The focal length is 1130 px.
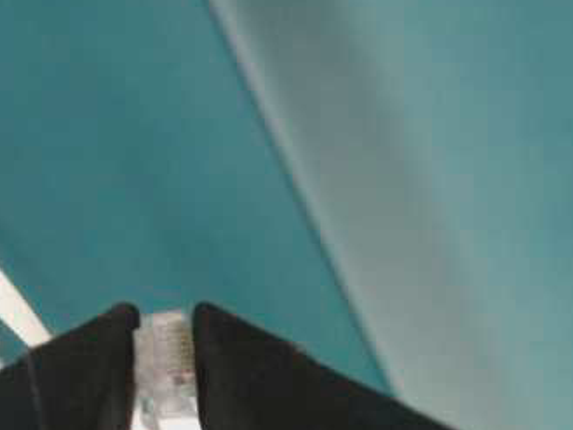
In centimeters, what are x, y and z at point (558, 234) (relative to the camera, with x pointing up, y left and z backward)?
(-0.7, -9.1, -39.2)

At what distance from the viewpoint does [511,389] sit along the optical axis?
0.429 metres

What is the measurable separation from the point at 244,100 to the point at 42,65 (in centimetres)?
8.5

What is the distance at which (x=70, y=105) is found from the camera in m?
0.337

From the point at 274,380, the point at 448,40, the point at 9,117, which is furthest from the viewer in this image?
the point at 448,40

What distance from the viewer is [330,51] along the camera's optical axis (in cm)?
39.0

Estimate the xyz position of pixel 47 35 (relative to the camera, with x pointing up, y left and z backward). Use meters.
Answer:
(0.053, 0.070, -0.334)

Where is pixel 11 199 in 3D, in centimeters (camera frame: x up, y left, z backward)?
(0.5, 7.7, -31.5)

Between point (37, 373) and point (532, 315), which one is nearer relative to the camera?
point (37, 373)

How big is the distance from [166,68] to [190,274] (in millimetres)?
67

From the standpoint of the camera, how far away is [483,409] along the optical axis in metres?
0.438

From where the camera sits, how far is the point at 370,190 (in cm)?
41.1

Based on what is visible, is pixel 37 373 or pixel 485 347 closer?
pixel 37 373

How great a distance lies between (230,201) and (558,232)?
0.110 m

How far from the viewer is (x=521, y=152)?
0.383m

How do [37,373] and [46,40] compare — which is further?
[46,40]

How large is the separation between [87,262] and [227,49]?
9.8 centimetres

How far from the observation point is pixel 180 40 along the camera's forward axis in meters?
0.374

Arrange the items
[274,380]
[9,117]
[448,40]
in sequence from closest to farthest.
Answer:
[274,380], [9,117], [448,40]

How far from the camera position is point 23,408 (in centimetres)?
9.8

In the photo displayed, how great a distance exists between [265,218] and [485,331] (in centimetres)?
9.4

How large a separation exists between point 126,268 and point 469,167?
4.90 inches

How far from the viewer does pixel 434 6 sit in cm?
36.9
